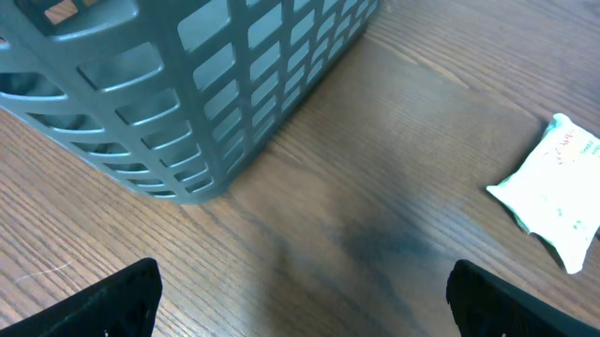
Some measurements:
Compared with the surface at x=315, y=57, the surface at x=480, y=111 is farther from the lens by 72mm.
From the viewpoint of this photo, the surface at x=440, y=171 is 272mm away.
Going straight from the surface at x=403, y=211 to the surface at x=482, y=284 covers 179mm.
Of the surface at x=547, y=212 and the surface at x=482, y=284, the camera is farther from the surface at x=547, y=212.
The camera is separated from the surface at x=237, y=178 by 259mm.
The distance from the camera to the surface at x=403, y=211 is 252mm.
